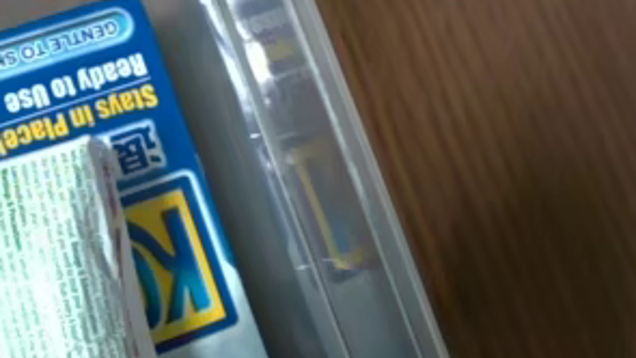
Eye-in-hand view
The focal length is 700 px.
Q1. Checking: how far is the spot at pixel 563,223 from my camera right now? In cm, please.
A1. 25.1 cm

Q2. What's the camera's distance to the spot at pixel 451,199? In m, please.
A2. 0.238 m

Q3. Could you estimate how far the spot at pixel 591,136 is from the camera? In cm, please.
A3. 25.8 cm

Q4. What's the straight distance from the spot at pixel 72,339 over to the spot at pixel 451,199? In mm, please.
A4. 141 mm

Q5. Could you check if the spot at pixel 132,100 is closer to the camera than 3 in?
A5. no

